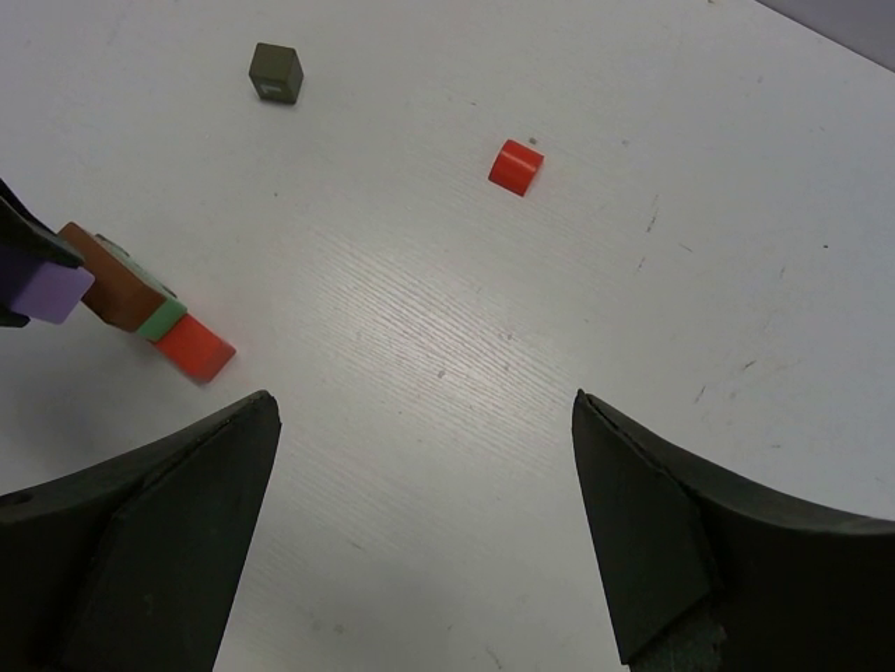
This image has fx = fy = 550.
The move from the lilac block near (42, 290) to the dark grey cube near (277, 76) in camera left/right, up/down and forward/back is 6 cm to the right, 17 cm up and 15 cm forward.
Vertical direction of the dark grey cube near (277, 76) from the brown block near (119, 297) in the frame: up
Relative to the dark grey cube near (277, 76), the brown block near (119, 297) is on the left in the image.
